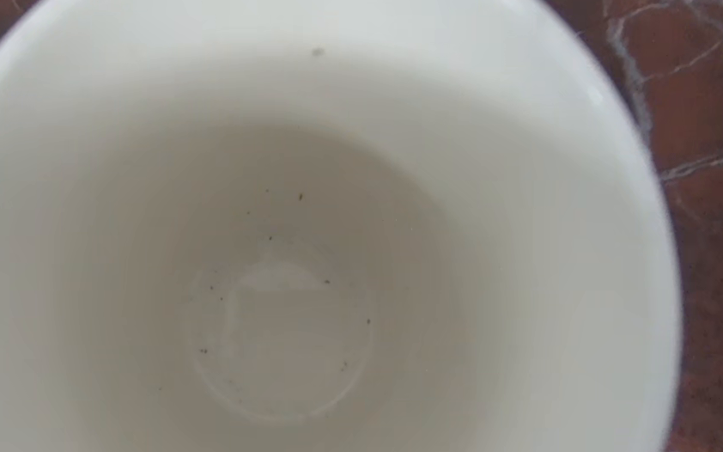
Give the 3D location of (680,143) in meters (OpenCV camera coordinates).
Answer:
(0.086, -0.020, 0.183)

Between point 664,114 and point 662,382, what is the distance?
0.137 metres

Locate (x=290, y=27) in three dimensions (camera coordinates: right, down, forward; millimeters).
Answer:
(-10, -24, 77)

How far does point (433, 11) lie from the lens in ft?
0.240

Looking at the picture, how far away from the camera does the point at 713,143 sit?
0.604 feet

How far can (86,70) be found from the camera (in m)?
0.068

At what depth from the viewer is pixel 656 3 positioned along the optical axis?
0.611 ft

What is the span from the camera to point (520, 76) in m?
0.072

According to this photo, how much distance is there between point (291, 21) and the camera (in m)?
0.077

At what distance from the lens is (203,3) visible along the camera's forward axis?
0.071 m

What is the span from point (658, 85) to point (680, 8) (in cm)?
2.1

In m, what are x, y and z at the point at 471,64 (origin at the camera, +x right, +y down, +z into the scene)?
(0.012, -0.018, 0.075)

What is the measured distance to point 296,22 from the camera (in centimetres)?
7.7

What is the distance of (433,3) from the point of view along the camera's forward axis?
0.072 metres
